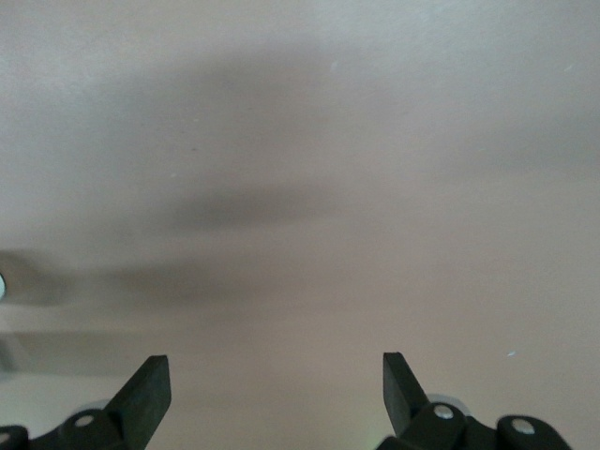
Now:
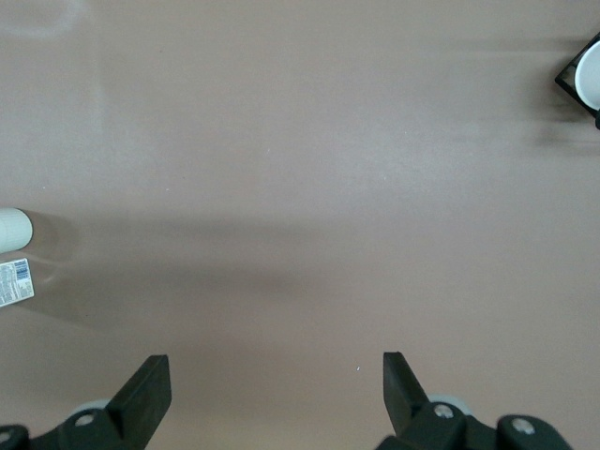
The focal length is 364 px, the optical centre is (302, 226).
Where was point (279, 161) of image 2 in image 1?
[359, 87]
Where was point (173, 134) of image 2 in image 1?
[152, 82]
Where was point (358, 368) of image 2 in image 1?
[512, 354]
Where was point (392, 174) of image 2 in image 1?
[581, 62]
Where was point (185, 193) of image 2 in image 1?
[206, 180]
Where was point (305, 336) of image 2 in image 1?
[433, 332]
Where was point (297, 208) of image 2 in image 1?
[402, 163]
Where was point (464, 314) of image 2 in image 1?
out of view
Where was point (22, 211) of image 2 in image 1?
out of view
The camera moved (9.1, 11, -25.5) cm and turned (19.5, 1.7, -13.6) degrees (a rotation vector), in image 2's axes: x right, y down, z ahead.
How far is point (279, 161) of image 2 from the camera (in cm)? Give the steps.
Match in image 1: (359, 87)
Lens distortion: small
With the camera's turn undone = (359, 87) rotated by (-19.5, -1.7, 13.6) degrees = (360, 231)
Disparity in x = 360 - 279 = 81 px
Pixels from centre = 360 - 302 = 58 px
Depth = (focal length * move right - pixels from centre * move ahead) / disparity = (364 * 9.1 - 58 * (-25.5)) / 81 = (3312.4 - (-1479)) / 81 = 4791.4 / 81 = 59.2 cm
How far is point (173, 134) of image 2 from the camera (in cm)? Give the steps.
Match in image 1: (152, 82)
Lens distortion: small
With the camera's turn undone = (152, 82) rotated by (-19.5, -1.7, 13.6) degrees = (174, 181)
Disparity in y = 181 - 134 = 47 px
Pixels from centre = 181 - 226 = -45 px
Depth = (focal length * move down - pixels from centre * move ahead) / disparity = (364 * 11 - (-45) * (-25.5)) / 47 = (4004 - 1147.5) / 47 = 2856.5 / 47 = 60.8 cm
